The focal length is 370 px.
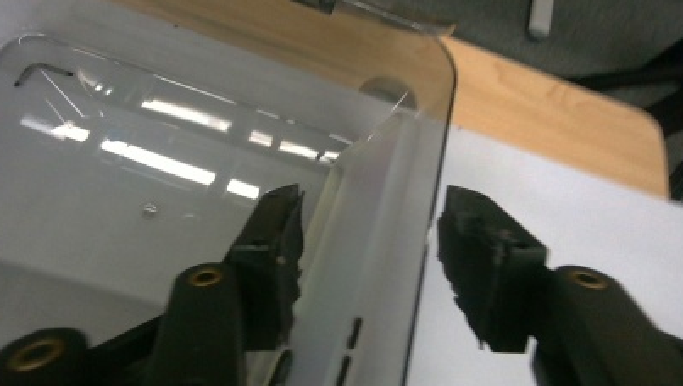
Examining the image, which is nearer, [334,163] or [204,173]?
[204,173]

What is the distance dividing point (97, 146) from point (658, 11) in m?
2.00

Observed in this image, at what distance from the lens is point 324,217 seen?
0.22 meters

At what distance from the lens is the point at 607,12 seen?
140.3 cm

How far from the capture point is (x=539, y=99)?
1.031 feet

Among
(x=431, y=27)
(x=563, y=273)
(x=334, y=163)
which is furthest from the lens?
(x=334, y=163)

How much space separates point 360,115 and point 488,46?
113.5cm

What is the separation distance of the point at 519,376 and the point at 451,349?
44 millimetres

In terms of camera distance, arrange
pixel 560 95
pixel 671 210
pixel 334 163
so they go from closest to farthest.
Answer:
pixel 334 163
pixel 671 210
pixel 560 95

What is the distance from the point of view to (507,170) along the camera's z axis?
25.8 cm

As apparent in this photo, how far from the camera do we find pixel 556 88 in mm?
323

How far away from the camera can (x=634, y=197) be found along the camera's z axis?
277 millimetres

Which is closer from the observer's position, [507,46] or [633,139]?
[633,139]

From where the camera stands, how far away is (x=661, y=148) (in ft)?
1.08

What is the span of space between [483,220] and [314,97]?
0.18 metres

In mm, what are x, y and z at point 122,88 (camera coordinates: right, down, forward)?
(-128, -61, 213)

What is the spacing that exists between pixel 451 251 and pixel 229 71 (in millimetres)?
194

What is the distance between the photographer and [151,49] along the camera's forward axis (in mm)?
225

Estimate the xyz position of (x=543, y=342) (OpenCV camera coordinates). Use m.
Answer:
(0.038, 0.029, 0.070)

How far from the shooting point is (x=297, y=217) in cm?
9.2

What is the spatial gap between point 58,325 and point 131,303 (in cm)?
3.2

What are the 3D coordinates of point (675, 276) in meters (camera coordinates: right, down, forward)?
(0.235, 0.059, 0.262)
